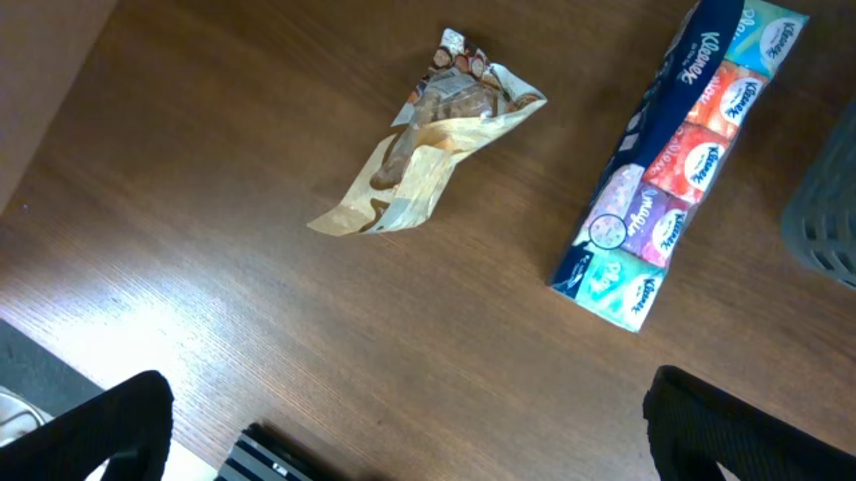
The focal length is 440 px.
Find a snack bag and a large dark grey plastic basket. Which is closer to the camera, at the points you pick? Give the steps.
Snack bag: pixel (471, 100), depth ≈ 34.3 cm
Large dark grey plastic basket: pixel (819, 219), depth ≈ 30.4 cm
Depths: 30.4 < 34.3
Answer: large dark grey plastic basket
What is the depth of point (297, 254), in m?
0.42
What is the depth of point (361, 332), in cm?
40.6
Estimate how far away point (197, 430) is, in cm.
42.2
